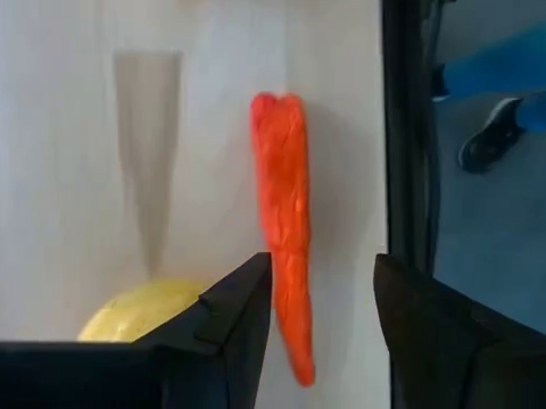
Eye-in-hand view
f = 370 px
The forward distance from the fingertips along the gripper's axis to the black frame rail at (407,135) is 0.096 m.
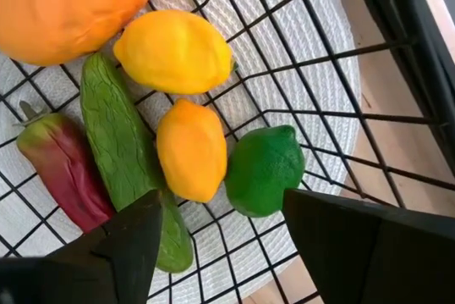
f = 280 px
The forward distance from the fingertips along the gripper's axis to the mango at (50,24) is 0.062 m.
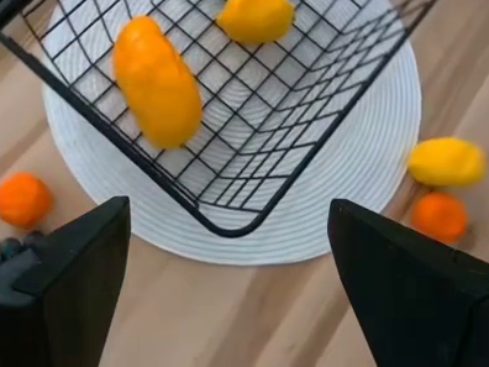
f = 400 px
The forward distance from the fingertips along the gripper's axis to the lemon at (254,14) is 0.273 m.
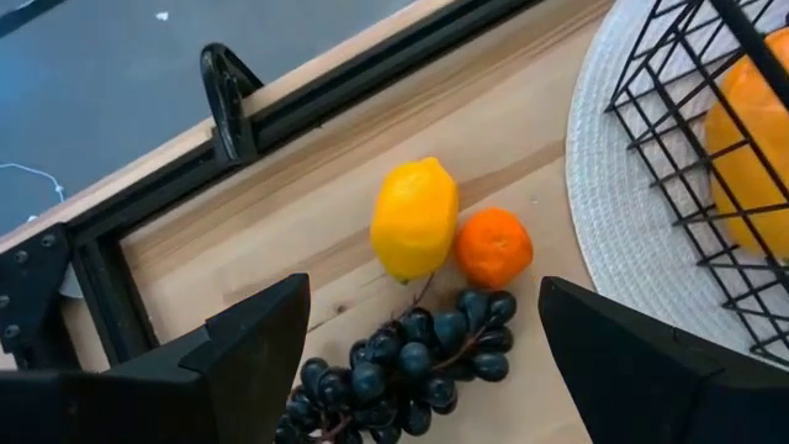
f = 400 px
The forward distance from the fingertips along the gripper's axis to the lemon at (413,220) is 0.097 m.
